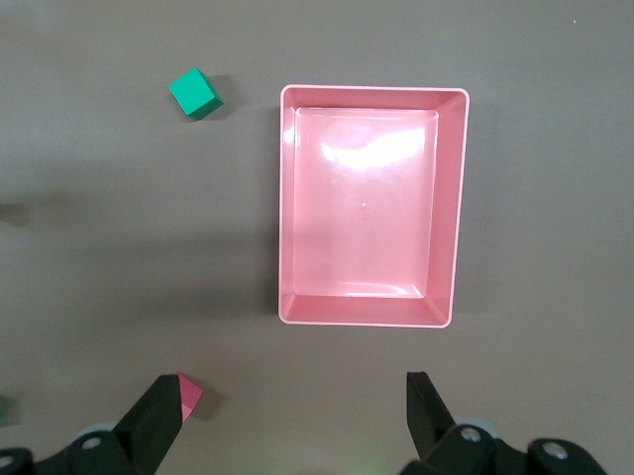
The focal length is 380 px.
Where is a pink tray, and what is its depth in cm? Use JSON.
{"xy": [372, 155], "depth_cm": 59.4}
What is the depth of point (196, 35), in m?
0.57
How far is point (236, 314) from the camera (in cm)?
64.7
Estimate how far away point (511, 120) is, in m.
0.58
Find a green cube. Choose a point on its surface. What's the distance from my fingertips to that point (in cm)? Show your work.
Where the fingertips would meet: at (294, 378), depth ≈ 16.4 cm
Green cube: at (196, 96), depth ≈ 54.2 cm
Forward = object depth - fingertip depth = 54.2 - 16.4 = 37.8 cm
Right of the fingertips ≈ -16.4 cm
Down from the fingertips ≈ -26.3 cm
Straight-line distance = √(forward² + right² + down²) = √(37.8² + (-16.4)² + (-26.3)²) = 48.9 cm
